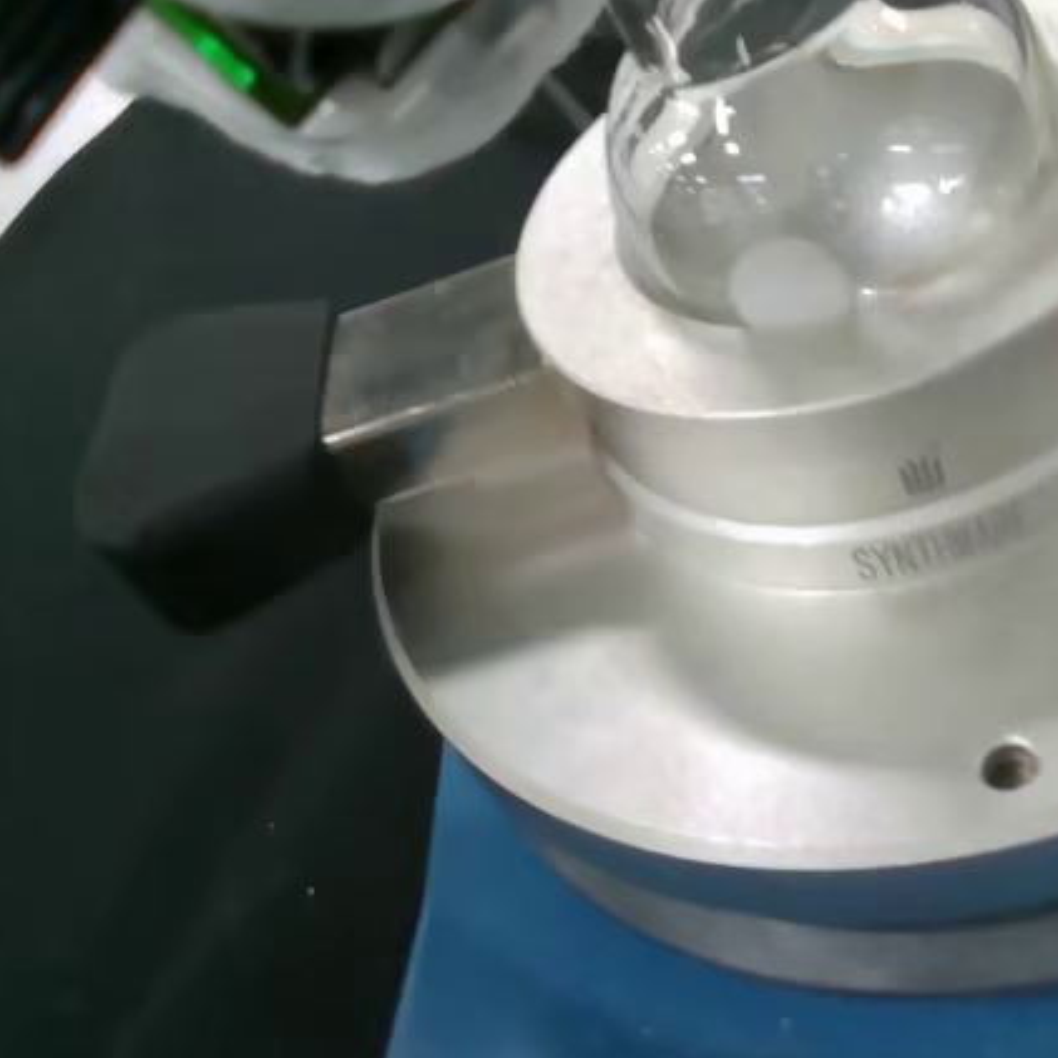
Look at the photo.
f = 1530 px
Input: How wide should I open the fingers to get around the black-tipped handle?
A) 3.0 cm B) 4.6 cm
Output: A) 3.0 cm
